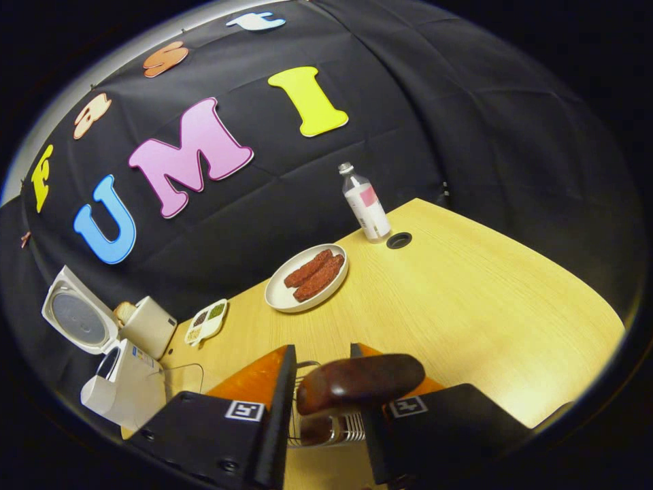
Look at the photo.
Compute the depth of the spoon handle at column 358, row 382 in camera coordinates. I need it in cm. Around 6.2 cm.
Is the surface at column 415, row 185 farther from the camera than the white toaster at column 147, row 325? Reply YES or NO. YES.
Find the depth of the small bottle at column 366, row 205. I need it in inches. Around 16.0 in.
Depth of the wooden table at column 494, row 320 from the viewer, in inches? Around 7.0 in.
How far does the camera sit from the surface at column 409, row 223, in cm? Around 44.8 cm.
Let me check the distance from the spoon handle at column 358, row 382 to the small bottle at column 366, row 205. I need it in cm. Around 37.7 cm.
